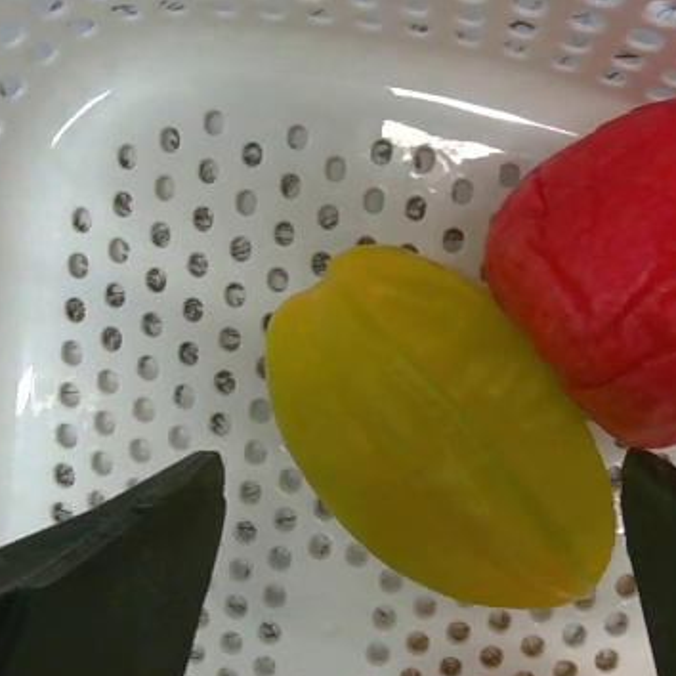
### Sideways bump of the red fruit at column 667, row 256 with the gripper: leading edge is left or right, camera view?
a: right
b: left
a: right

### To push the basket at column 111, row 125 off the farther of the photo's left and right edges, which side of it do I poke, right or left?
a: left
b: right
a: left

